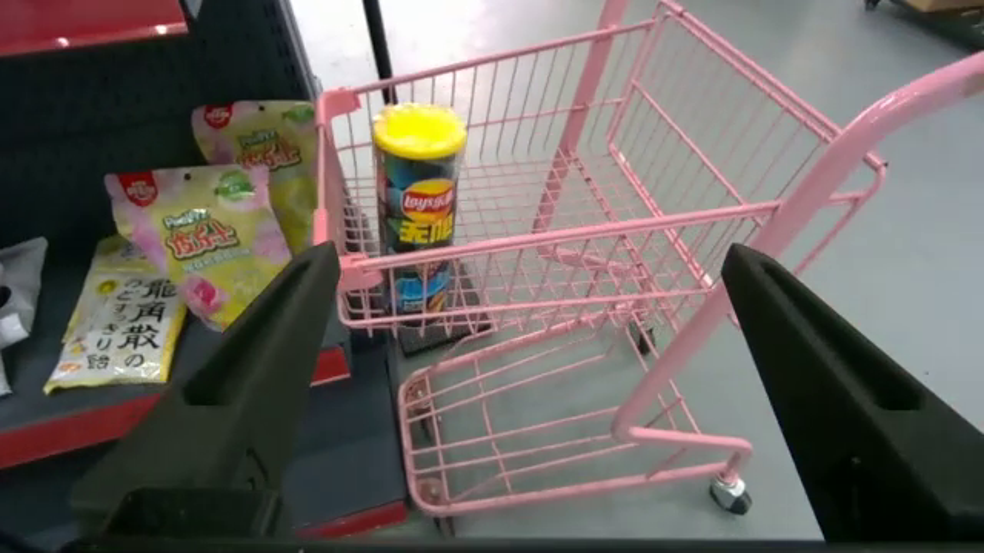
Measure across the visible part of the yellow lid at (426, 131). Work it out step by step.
Actual span ≈ 6.6 cm
Opposite edges: (374, 131), (465, 131)
Span in the image = 465 - 374 = 91 px
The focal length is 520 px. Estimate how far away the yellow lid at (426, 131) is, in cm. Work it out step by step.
Depth = focal length * actual span / span in the image = 520 * 6.6 / 91 = 37.7 cm
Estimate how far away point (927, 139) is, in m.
1.710
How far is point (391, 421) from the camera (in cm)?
97.0
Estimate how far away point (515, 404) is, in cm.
107.6
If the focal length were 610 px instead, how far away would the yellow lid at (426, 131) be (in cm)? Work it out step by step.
Depth = focal length * actual span / span in the image = 610 * 6.6 / 91 = 44.2 cm
